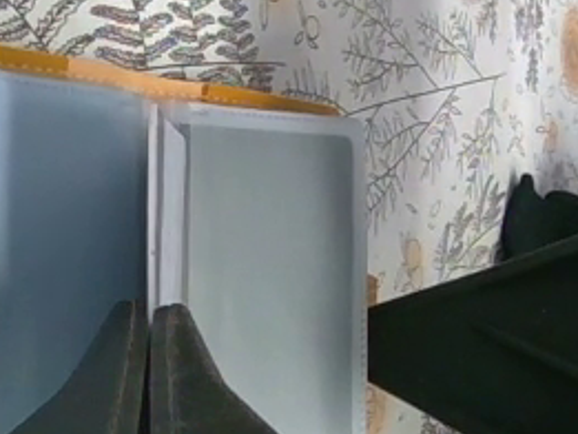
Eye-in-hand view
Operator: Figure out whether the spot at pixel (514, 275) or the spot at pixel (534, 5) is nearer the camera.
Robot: spot at pixel (514, 275)
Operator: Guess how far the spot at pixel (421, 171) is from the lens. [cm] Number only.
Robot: 30.4
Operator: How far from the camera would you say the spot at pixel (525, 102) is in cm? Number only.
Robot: 38.8
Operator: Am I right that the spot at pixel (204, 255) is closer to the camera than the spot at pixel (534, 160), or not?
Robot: Yes.
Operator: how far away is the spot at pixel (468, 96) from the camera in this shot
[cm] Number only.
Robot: 33.7
